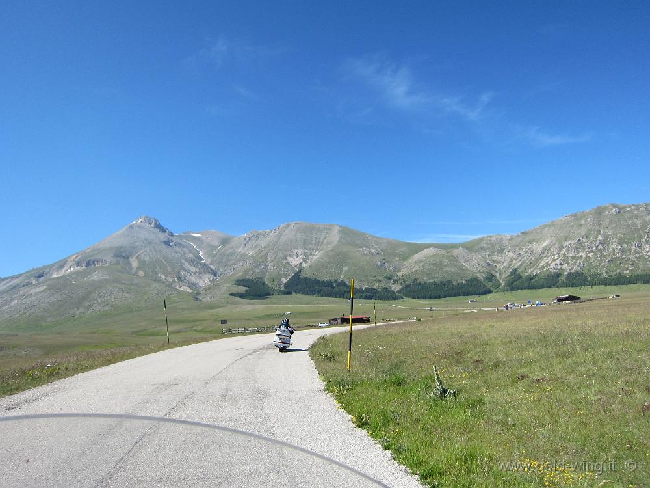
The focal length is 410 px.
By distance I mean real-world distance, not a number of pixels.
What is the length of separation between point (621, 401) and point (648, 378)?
70.8 inches

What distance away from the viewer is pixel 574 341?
61.1 feet

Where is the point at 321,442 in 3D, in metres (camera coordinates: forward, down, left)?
(8.20, 3.94, 0.07)

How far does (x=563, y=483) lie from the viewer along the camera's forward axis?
21.7 ft

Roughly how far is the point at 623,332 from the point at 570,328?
512cm

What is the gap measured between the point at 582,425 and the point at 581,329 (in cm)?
1505

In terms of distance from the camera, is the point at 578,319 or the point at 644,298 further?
the point at 644,298

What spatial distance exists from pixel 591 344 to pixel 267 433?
15.0 m

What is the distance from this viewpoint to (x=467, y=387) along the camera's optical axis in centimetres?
1527

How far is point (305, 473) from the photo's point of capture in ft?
21.6

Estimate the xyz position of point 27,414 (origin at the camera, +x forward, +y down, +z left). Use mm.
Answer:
(10383, 4273, 7476)

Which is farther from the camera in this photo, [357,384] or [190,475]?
[357,384]

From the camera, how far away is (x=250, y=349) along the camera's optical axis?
32.1 meters

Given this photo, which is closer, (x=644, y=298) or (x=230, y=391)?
(x=230, y=391)

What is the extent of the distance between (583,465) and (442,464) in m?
2.94

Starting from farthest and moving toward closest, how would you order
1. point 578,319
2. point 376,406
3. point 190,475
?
1. point 578,319
2. point 376,406
3. point 190,475

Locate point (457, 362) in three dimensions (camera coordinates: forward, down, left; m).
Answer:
(20.03, 5.75, -6.42)

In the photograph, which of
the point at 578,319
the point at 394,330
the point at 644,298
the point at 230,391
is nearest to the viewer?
the point at 230,391

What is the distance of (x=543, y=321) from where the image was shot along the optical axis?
32.8 metres

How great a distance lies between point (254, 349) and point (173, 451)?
2506 cm

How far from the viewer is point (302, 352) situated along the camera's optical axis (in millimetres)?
28438

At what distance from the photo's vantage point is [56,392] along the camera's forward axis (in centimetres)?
1370

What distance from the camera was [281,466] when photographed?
6.87 m
